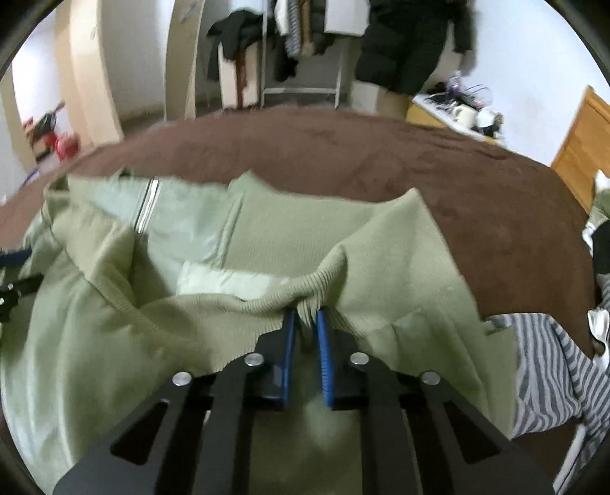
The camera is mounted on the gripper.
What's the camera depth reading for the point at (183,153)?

9.9 inches

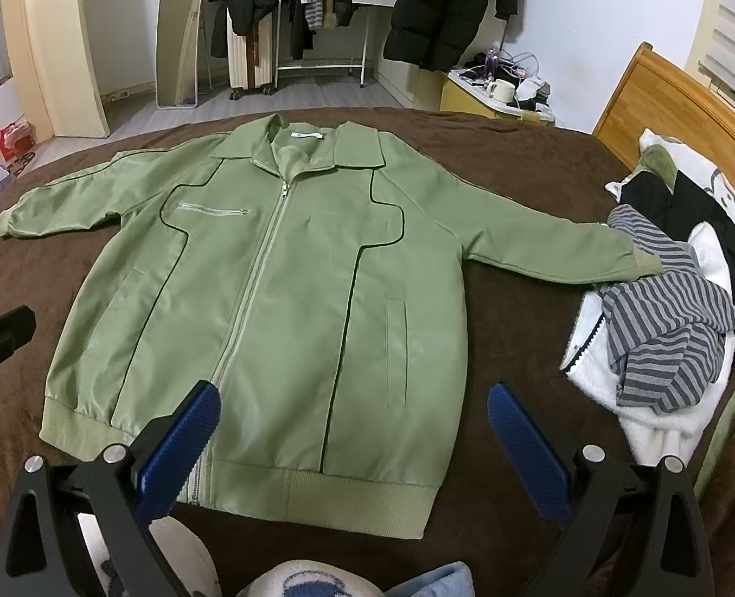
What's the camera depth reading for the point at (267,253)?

16.1 inches

